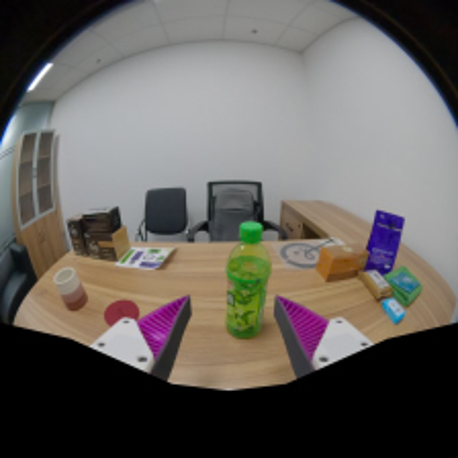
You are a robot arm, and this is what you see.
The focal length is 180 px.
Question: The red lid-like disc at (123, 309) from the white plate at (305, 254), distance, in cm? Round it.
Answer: 54

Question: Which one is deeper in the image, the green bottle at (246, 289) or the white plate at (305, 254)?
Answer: white plate

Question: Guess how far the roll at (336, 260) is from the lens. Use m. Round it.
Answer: 0.38

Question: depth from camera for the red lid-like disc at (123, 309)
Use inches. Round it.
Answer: 12

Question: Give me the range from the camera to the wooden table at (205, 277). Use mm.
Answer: 444

